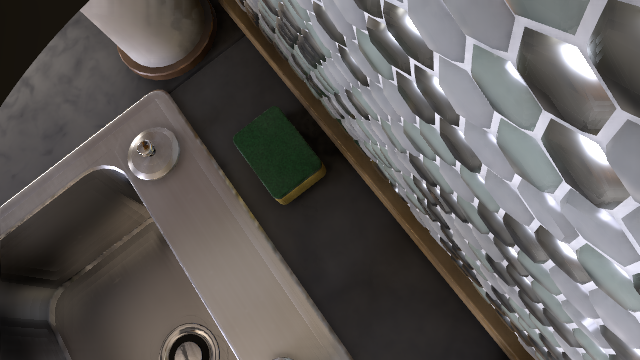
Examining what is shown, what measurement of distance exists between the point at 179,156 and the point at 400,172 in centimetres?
33.1

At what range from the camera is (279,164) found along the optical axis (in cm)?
58.3

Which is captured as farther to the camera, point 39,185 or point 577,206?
point 39,185

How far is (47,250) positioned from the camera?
740 millimetres

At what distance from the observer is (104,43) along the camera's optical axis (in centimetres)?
72.5

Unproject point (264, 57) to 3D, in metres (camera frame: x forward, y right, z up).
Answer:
(0.655, -0.068, 0.149)

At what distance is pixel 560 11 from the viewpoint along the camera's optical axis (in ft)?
0.32

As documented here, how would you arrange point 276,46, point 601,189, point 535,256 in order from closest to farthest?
point 601,189 → point 535,256 → point 276,46

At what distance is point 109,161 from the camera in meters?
0.67

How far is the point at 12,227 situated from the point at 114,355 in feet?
0.78

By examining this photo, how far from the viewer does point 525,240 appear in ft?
0.73

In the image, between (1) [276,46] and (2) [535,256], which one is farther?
(1) [276,46]

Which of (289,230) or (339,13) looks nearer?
(339,13)

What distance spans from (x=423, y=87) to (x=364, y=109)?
14.9 cm

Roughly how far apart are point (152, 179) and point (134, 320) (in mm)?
259

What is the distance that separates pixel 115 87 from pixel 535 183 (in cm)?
64.0

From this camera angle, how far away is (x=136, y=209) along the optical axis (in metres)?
0.79

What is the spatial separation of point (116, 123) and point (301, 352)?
0.37 m

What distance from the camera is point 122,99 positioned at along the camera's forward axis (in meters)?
0.69

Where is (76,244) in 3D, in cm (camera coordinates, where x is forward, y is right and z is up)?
(76.7, -34.8, -9.2)

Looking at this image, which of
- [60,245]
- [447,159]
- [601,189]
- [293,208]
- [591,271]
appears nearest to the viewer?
[601,189]

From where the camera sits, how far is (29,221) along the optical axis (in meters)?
0.68

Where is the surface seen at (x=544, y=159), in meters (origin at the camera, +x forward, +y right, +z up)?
(0.153, 0.064, 0.006)
